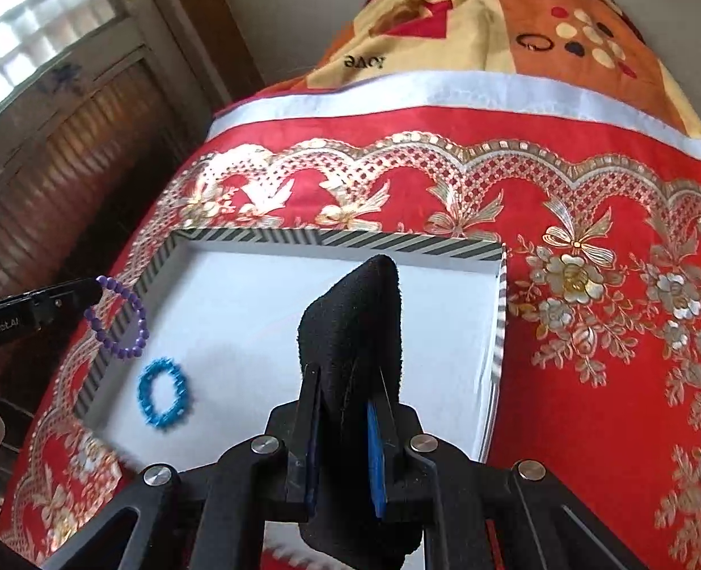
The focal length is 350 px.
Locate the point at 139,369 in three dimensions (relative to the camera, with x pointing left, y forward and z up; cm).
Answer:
(20.1, 28.5, -8.1)

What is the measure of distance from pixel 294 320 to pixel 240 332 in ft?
0.16

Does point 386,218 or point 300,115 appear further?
point 300,115

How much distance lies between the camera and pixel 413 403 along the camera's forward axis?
21.4 centimetres

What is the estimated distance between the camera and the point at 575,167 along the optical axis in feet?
0.87

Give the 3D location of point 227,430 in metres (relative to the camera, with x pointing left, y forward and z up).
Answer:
(0.090, 0.232, -0.108)

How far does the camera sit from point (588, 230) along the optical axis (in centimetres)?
25.2

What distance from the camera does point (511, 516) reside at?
0.06 meters

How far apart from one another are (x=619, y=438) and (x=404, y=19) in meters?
0.53

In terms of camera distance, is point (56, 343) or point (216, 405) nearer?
point (216, 405)

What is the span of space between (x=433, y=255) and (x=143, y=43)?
646 millimetres

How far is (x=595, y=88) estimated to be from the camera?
259mm

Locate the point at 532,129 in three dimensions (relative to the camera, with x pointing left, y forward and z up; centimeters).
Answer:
(-17.8, 28.3, 15.0)

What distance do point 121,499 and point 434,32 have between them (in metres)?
0.48

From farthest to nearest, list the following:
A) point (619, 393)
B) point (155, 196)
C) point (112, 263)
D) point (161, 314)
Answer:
point (155, 196) > point (112, 263) > point (161, 314) > point (619, 393)

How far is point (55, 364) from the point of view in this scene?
1.357 feet

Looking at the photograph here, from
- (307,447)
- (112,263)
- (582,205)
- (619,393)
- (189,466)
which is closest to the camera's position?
(307,447)

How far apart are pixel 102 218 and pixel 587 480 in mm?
701

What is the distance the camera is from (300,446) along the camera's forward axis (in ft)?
0.24

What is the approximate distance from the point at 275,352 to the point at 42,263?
1.459 feet

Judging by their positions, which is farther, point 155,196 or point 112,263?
point 155,196

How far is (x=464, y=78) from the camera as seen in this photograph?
308 mm

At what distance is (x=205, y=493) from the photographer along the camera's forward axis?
0.06 metres
